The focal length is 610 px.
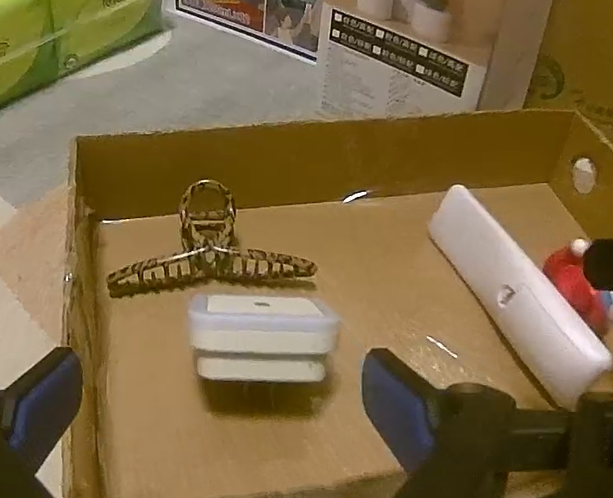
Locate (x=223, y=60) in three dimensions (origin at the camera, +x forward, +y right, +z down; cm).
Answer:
(51.9, -7.1, -16.6)

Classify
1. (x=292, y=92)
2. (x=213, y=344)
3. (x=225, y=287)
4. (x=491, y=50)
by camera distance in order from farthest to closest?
1. (x=292, y=92)
2. (x=491, y=50)
3. (x=225, y=287)
4. (x=213, y=344)

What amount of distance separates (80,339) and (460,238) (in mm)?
221

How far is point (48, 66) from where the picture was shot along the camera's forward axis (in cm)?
44.9

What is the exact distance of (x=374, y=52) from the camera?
40.7cm

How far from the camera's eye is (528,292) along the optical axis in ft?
1.009

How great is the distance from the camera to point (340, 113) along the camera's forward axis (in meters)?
0.455

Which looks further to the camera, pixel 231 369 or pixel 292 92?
pixel 292 92

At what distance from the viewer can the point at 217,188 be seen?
32.7cm

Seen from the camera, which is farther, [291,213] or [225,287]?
[291,213]

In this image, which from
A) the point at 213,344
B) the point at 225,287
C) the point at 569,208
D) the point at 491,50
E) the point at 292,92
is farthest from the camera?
the point at 292,92

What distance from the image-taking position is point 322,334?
0.248m

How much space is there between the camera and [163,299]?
0.317 m

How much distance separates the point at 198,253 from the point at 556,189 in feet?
0.883

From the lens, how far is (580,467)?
0.246 feet

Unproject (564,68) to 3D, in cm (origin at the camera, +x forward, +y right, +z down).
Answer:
(46.0, 21.7, -14.4)

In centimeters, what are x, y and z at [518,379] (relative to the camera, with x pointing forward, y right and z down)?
(30.7, 11.3, 6.9)

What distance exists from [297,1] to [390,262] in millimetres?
276

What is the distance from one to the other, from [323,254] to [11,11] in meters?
0.291

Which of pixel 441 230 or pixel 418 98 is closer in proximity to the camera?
pixel 441 230

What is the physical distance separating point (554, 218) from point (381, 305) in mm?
163

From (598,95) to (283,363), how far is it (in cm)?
36.7

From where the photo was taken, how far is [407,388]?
11.7 cm
